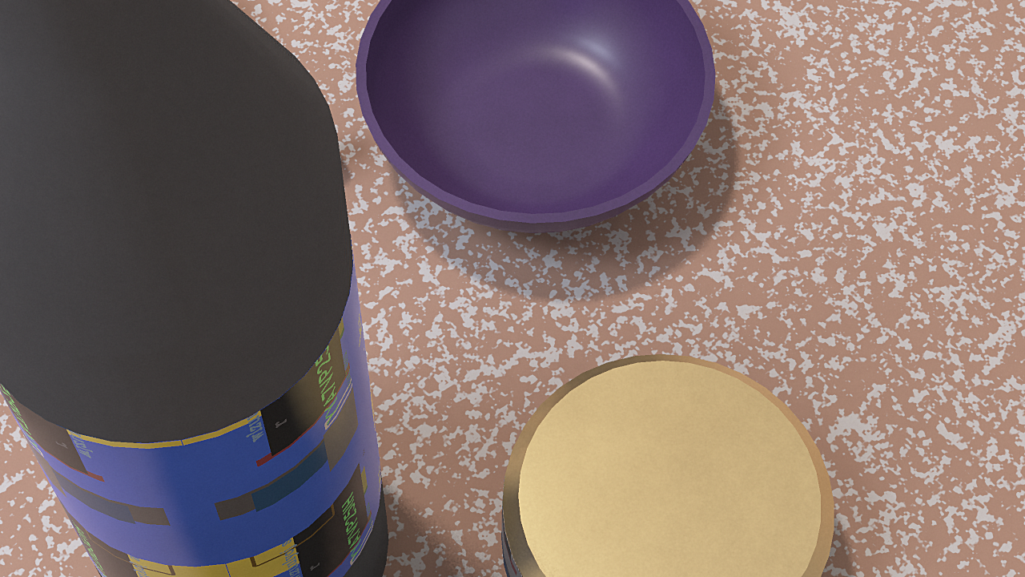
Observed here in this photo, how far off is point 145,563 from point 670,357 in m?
0.15

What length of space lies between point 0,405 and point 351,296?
0.618ft

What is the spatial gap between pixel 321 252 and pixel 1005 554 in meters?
0.25

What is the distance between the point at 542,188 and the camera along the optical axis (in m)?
0.54

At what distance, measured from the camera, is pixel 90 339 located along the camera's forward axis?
30.4 cm

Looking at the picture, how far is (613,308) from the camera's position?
524 mm

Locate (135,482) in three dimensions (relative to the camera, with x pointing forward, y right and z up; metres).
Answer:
(0.355, -0.074, -0.038)

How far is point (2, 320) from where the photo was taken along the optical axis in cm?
30.7

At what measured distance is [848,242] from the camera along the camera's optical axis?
1.757ft

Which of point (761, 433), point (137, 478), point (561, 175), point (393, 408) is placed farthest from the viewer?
point (561, 175)

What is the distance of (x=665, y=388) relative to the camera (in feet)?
1.55

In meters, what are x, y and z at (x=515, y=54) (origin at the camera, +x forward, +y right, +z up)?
(0.563, 0.001, 0.073)

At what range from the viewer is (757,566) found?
449 millimetres

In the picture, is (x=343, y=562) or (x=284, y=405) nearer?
(x=284, y=405)

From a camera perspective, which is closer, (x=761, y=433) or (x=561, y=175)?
(x=761, y=433)

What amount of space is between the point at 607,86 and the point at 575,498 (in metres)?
0.15

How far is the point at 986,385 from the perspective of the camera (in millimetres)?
513
